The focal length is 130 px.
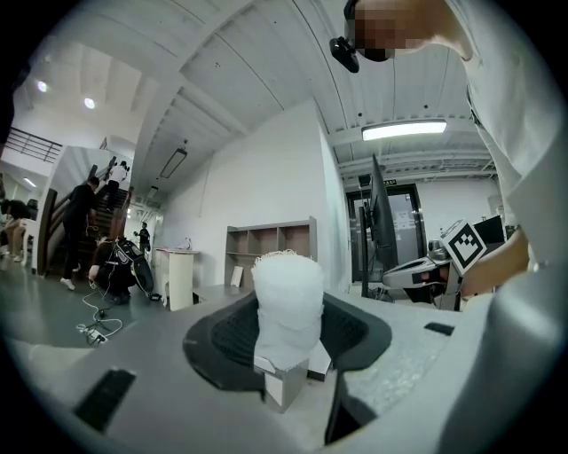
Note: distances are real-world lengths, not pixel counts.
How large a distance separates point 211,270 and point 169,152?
2499 millimetres

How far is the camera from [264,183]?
4.455 ft

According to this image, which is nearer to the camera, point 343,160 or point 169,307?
point 169,307

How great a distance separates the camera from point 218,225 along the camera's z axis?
5.401ft

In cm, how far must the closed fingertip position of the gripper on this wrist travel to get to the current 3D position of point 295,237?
95.5

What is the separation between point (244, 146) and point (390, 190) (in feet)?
11.486

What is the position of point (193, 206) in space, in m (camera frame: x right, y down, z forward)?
(-1.728, -0.379, 2.225)

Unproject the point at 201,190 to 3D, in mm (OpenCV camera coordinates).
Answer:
(-1526, -658, 2169)

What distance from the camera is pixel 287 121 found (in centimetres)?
138.7

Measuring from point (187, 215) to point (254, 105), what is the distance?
223.9 centimetres

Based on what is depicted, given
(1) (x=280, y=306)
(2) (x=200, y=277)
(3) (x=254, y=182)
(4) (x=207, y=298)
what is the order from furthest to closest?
(2) (x=200, y=277)
(3) (x=254, y=182)
(4) (x=207, y=298)
(1) (x=280, y=306)

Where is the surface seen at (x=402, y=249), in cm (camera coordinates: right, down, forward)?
(276.5, 55.3, 253.5)

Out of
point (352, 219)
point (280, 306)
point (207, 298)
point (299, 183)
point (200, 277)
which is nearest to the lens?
point (280, 306)

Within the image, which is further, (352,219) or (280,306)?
(352,219)

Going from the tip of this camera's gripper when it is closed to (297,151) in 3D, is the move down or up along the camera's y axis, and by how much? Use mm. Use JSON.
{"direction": "up", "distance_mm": 798}

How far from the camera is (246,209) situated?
56.00 inches

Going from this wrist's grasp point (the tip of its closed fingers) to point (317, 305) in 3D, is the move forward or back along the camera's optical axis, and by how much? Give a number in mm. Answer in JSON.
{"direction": "back", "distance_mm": 33}

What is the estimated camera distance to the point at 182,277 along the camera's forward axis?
129.4 cm

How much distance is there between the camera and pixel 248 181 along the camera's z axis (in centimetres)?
149.3

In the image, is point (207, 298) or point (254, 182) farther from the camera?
point (254, 182)

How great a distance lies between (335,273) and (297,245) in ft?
1.416

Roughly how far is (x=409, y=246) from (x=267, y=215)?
3360mm

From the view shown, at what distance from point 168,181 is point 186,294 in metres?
3.353

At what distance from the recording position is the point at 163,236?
312.7 cm

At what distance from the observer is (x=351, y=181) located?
10.113ft

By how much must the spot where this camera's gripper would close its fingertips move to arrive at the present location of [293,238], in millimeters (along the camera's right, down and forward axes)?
(60, 43, 962)

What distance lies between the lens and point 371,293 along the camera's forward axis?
0.982 m
